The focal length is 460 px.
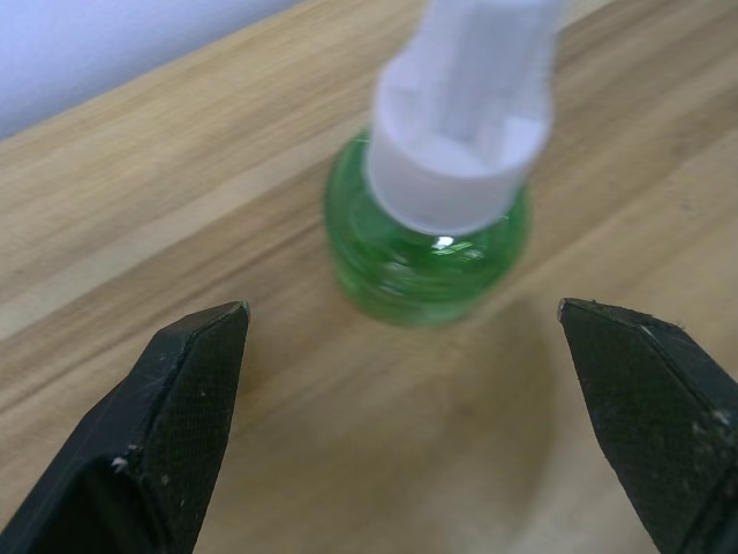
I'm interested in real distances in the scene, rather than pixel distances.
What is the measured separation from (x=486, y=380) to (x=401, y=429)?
0.085 ft

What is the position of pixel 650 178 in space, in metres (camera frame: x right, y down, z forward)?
(0.095, -0.032, 0.149)

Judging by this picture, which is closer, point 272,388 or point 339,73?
point 272,388

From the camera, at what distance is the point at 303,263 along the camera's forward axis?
130mm

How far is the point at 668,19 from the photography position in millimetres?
178

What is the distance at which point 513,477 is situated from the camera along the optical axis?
11.2cm

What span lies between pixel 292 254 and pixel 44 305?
7.0 cm

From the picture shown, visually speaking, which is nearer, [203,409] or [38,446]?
[203,409]

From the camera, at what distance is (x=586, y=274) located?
134 millimetres

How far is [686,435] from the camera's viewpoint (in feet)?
0.207

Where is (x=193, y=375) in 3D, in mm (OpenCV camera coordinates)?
(-27, 16, 71)

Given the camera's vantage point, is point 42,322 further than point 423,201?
Yes

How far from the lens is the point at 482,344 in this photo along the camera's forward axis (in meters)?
0.123

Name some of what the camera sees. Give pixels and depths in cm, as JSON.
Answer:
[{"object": "bottle", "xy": [431, 218], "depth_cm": 7.7}]

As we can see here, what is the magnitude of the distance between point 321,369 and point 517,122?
0.260 ft

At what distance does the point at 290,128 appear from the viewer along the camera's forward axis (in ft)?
0.494

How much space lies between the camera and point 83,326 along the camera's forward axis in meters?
0.122
